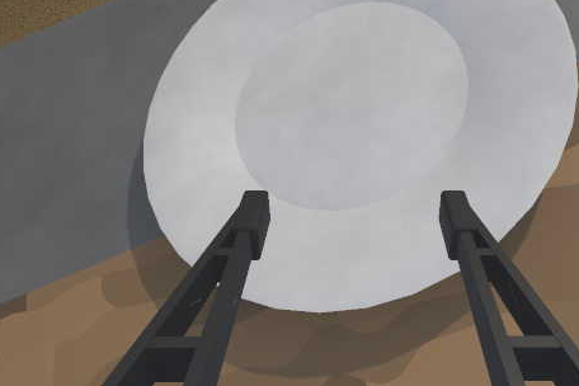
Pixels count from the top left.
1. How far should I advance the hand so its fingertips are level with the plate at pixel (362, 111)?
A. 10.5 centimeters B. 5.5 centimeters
A
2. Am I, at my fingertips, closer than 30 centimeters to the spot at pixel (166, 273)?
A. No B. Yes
B
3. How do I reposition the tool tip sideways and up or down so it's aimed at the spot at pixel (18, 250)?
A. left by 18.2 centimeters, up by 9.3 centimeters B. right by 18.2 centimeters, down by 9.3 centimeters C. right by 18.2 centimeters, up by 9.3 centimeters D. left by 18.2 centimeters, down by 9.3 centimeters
D
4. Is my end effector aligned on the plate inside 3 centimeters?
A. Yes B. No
A
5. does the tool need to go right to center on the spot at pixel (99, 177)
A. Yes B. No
B
